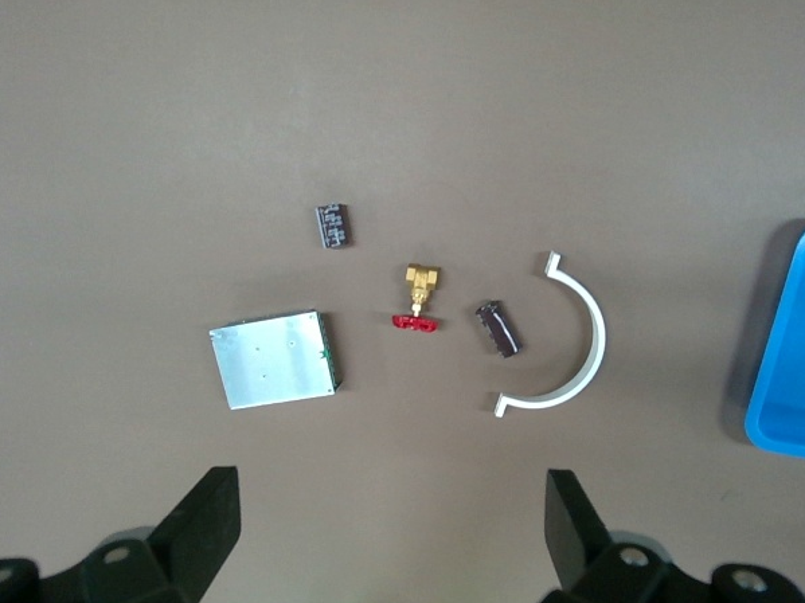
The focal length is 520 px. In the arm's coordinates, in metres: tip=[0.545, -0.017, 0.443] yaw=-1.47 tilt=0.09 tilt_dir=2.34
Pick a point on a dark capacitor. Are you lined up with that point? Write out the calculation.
Dark capacitor: pixel (496, 329)
Going straight down, the gripper lands at: (443, 299)
Gap right in the picture ~ 0.060 m
Gap up in the picture ~ -0.031 m
Picture right, in the arm's axes = (cos(yaw), sin(yaw)) = (cos(-1.47), sin(-1.47)) = (0.101, -0.995)
Picture up, in the arm's axes = (-sin(yaw), cos(yaw)) = (0.995, 0.101)
Move = gap right * picture right + gap up * picture up = 0.060 * (0.101, -0.995) + (-0.031) * (0.995, 0.101) = (-0.025, -0.063) m
New position = tip + move = (0.545, -0.017) + (-0.025, -0.063) = (0.520, -0.080) m
Length of the move = sqrt((-0.025)**2 + (-0.063)**2) = 0.068 m
Lined up (within 0.02 m)? 0.068 >= 0.02, so no
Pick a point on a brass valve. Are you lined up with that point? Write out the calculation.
Brass valve: pixel (419, 296)
Going straight down, the gripper lands at: (443, 299)
Gap right in the picture ~ -0.025 m
Gap up in the picture ~ 0.008 m
Picture right, in the arm's axes = (cos(yaw), sin(yaw)) = (cos(-1.47), sin(-1.47)) = (0.101, -0.995)
Picture up, in the arm's axes = (-sin(yaw), cos(yaw)) = (0.995, 0.101)
Move = gap right * picture right + gap up * picture up = -0.025 * (0.101, -0.995) + 0.008 * (0.995, 0.101) = (0.005, 0.026) m
New position = tip + move = (0.545, -0.017) + (0.005, 0.026) = (0.550, 0.009) m
Length of the move = sqrt(0.005**2 + 0.026**2) = 0.026 m
Lined up (within 0.02 m)? 0.026 >= 0.02, so no
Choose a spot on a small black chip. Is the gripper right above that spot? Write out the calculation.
Small black chip: pixel (335, 224)
Going straight down, the gripper lands at: (443, 299)
Gap right in the picture ~ -0.118 m
Gap up in the picture ~ 0.087 m
Picture right, in the arm's axes = (cos(yaw), sin(yaw)) = (cos(-1.47), sin(-1.47)) = (0.101, -0.995)
Picture up, in the arm's axes = (-sin(yaw), cos(yaw)) = (0.995, 0.101)
Move = gap right * picture right + gap up * picture up = -0.118 * (0.101, -0.995) + 0.087 * (0.995, 0.101) = (0.075, 0.126) m
New position = tip + move = (0.545, -0.017) + (0.075, 0.126) = (0.620, 0.109) m
Length of the move = sqrt(0.075**2 + 0.126**2) = 0.147 m
Lined up (within 0.02 m)? 0.147 >= 0.02, so no
